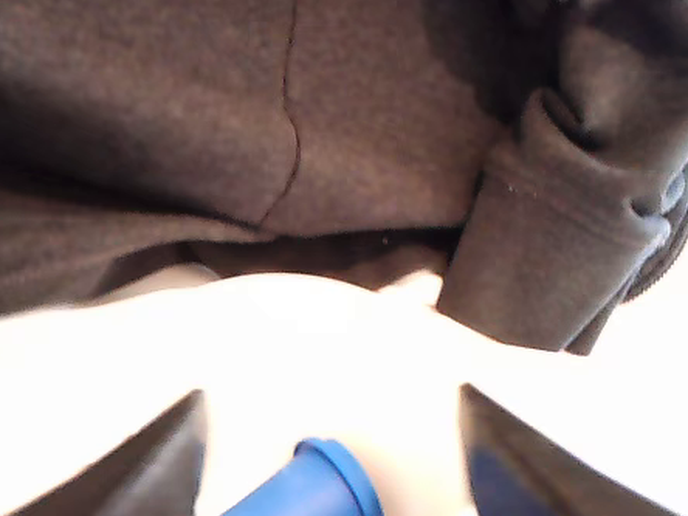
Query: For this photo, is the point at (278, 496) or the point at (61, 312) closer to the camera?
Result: the point at (278, 496)
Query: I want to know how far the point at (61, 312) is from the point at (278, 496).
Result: 4.1 inches
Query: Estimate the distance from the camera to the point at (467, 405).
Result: 4.9 inches
